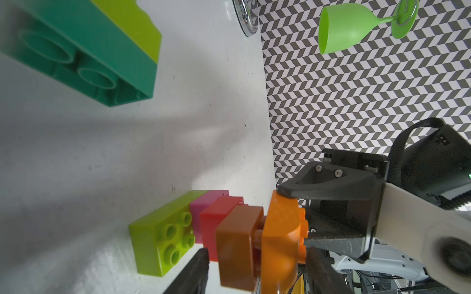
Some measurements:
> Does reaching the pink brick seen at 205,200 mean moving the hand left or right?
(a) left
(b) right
a
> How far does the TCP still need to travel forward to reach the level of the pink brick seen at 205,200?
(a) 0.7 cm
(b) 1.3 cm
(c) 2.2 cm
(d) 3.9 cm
d
